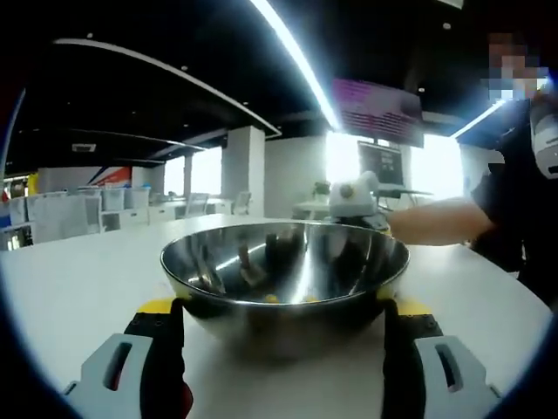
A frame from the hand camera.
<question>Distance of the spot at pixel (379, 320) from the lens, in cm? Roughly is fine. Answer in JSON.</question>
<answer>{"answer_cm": 15}</answer>
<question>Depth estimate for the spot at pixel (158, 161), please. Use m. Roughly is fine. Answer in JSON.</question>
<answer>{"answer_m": 5.23}</answer>
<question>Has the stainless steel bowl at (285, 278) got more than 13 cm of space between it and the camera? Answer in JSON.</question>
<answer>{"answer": true}</answer>
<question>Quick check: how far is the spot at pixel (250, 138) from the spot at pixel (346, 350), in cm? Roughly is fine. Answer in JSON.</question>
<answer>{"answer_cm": 448}</answer>
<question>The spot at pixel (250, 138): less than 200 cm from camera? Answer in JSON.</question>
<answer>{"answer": false}</answer>
